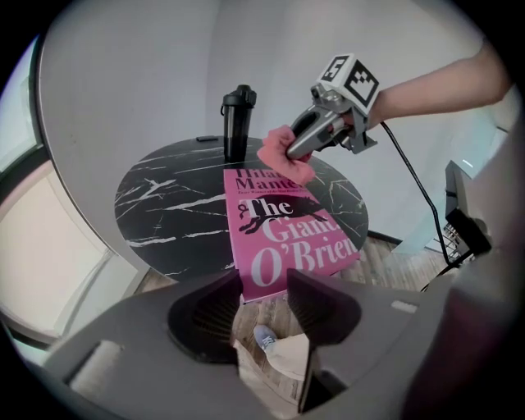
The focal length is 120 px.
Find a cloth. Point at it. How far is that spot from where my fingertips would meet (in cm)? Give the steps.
Where the fingertips would meet: pixel (270, 267), depth ≈ 11.0 cm
Cloth: pixel (279, 157), depth ≈ 19.4 cm
Ahead = object depth - fingertip depth = 19.4 - 11.0 = 8.4 cm
Right of the fingertips ≈ 2.1 cm
Down from the fingertips ≈ -14.1 cm
Total distance = √(ahead² + right² + down²) = √(8.4² + 2.1² + (-14.1)²) = 16.5 cm
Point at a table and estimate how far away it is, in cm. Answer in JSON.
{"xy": [165, 206], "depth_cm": 18.9}
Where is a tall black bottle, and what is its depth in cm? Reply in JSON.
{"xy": [236, 124], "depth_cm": 30.1}
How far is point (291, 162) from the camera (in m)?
0.20
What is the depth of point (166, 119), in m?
0.65
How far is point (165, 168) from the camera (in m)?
0.29
